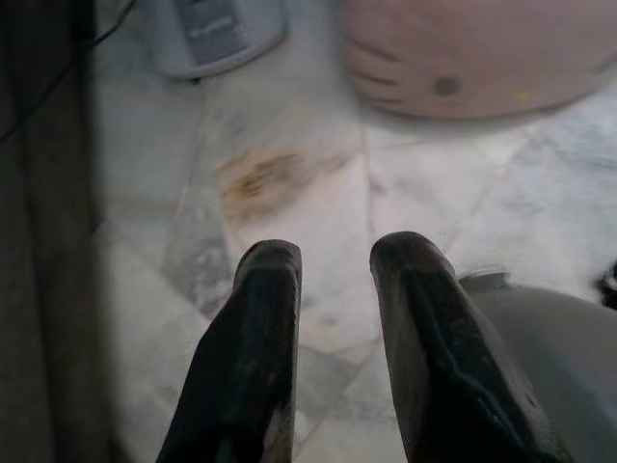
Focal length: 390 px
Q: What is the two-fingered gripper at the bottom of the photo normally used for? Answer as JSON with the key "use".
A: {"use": "grasping and holding objects"}
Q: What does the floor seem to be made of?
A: The floor seems to be made of marble or marble-like stone tiles.
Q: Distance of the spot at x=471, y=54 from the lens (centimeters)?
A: about 42.4 centimeters
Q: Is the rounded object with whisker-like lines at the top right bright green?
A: No, the rounded object with whisker-like lines at the top right is pink.
